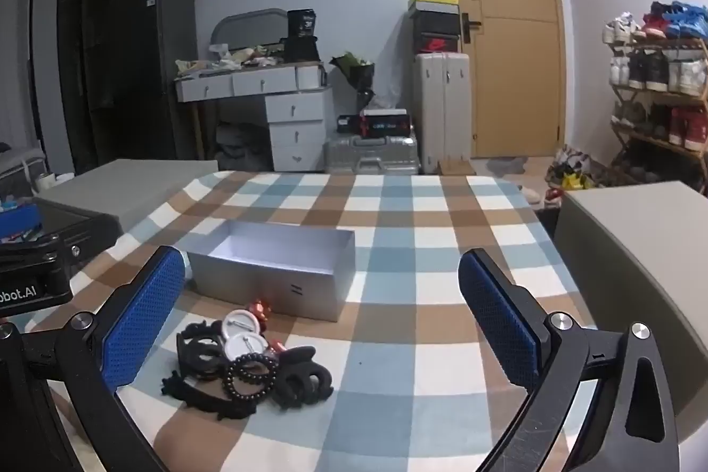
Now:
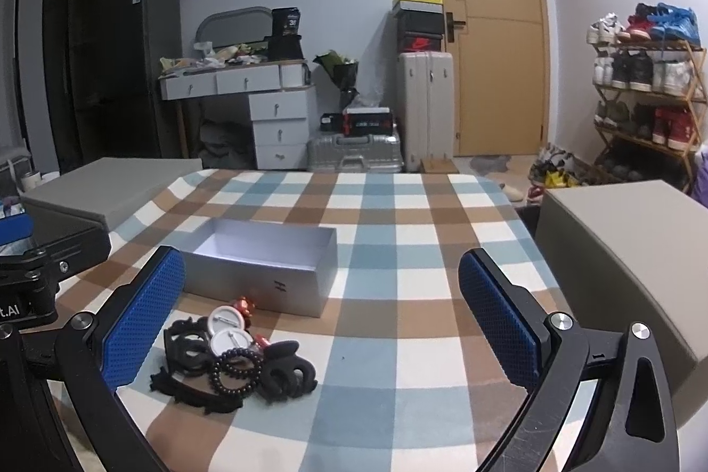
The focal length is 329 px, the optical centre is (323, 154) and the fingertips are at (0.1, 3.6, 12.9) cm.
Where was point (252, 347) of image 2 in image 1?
[267, 352]
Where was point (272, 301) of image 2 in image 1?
[288, 304]
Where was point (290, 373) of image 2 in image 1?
[306, 379]
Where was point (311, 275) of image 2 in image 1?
[329, 279]
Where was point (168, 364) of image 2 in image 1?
[180, 368]
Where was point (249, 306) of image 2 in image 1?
[265, 310]
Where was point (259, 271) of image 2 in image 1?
[275, 275]
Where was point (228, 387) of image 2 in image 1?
[241, 393]
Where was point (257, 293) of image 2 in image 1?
[272, 297]
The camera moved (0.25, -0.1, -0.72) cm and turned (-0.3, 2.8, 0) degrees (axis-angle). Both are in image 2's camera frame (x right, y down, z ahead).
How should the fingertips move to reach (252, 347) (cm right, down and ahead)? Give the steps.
Same point in image 1: (267, 352)
Lens distortion: too large to triangulate
Depth by eye ~ 27.0 cm
Right of the camera ~ -6.8 cm
Down from the camera ~ 18.4 cm
Offset = (right, down, depth) - fingertips = (-6.8, 18.4, 27.0) - (0.1, 3.6, 12.9) = (-6.9, 14.8, 14.1) cm
Is that point where the fingertips would close? no
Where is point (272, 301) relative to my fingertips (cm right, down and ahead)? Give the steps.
Same point in image 1: (288, 304)
Lens distortion: small
With the camera's turn undone = (288, 304) rotated by (0.3, -2.8, 0) degrees = (272, 303)
Parallax in y = 303 - 301 = 2 px, too small to triangulate
Depth by eye ~ 33.2 cm
Right of the camera ~ -5.6 cm
Down from the camera ~ 16.1 cm
Offset = (right, down, depth) - fingertips = (-5.6, 16.1, 33.2) - (0.1, 3.6, 12.9) = (-5.7, 12.5, 20.3) cm
Is that point where the fingertips would close? no
